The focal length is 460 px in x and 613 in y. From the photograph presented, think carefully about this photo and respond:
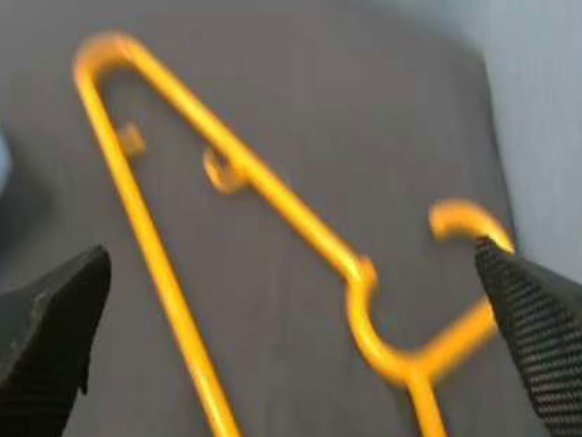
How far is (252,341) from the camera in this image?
0.808ft

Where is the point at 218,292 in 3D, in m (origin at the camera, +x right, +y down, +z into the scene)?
(-0.041, 0.031, 0.255)

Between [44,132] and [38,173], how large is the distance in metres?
0.026

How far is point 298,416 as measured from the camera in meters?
0.234

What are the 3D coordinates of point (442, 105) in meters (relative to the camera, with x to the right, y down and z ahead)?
(0.124, -0.069, 0.393)

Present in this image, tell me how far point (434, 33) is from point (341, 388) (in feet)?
0.991

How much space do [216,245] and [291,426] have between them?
9.0 cm

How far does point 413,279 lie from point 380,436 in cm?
8.4

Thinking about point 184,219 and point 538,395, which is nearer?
point 538,395

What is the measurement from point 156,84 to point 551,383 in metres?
0.280

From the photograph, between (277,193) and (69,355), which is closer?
(69,355)

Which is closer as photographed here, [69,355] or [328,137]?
[69,355]

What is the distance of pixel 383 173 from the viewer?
0.335 m

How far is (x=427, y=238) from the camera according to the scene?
0.314 m

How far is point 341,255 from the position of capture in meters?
0.280

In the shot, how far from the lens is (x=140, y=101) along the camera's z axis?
0.309 m

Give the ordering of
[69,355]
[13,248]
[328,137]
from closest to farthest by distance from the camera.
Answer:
1. [69,355]
2. [13,248]
3. [328,137]

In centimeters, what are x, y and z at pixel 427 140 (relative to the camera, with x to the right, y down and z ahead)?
(10.3, -4.4, 36.4)

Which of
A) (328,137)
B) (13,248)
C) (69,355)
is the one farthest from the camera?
(328,137)

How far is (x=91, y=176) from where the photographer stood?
0.273 meters

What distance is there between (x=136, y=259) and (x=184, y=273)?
0.028m

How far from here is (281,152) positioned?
1.052 feet

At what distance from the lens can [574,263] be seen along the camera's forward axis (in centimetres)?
29.6
